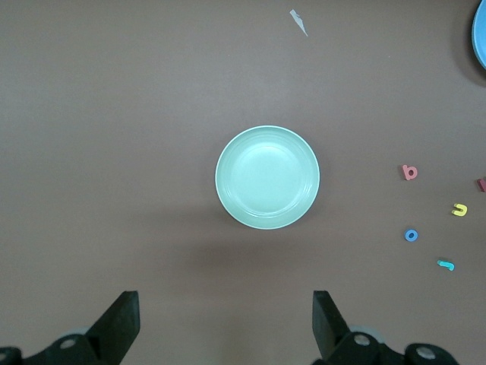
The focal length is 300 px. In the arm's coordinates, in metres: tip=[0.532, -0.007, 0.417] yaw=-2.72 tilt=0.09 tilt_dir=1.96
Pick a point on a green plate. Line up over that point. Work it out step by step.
Green plate: pixel (267, 167)
Spot straight below the gripper: (240, 180)
Offset right in the picture ≈ 0.053 m
Offset up in the picture ≈ 0.025 m
Picture right, in the arm's axes = (cos(yaw), sin(yaw)) = (cos(-2.72), sin(-2.72)) = (-0.912, -0.409)
Picture up, in the arm's axes = (-sin(yaw), cos(yaw)) = (0.409, -0.912)
Move = offset right × picture right + offset up × picture up = 0.053 × (-0.912, -0.409) + 0.025 × (0.409, -0.912) = (-0.038, -0.044) m
Target = tip + move = (0.532, -0.007) + (-0.038, -0.044) = (0.494, -0.051) m
Length of the move = √((-0.038)² + (-0.044)²) = 0.058 m
Lined up before the move (within 0.02 m)? 0.058 ≥ 0.02, so no
